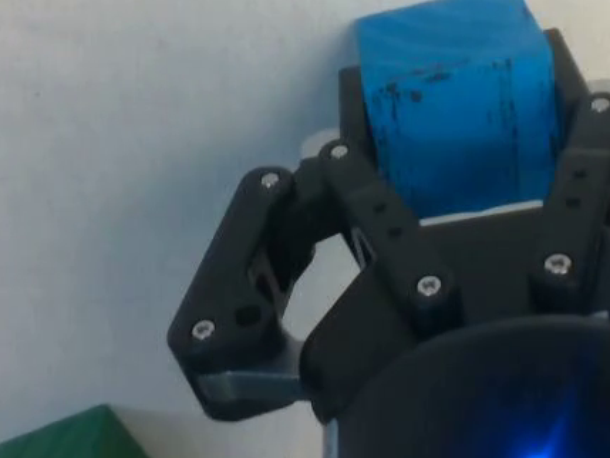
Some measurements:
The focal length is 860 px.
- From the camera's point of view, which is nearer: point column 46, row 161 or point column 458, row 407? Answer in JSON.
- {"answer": "point column 458, row 407"}
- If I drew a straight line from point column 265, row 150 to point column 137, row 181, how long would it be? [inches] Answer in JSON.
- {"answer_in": 1.7}
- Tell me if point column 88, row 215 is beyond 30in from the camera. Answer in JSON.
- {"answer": false}
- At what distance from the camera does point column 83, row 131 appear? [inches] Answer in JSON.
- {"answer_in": 10.9}
